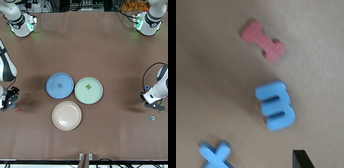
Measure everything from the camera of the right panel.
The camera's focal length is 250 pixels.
how long is the thing, the blue E-shaped letter at [276, 105]
(in mm) Use a full sentence. The physical length of the blue E-shaped letter at [276, 105] comes to roughly 38 mm.
the blue E-shaped letter at [276, 105] broader than 50 mm nope
what depth is the dark red letter at [263, 40] at
(in mm) Use a full sentence. The camera sees the dark red letter at [263, 40] at a depth of 183 mm.
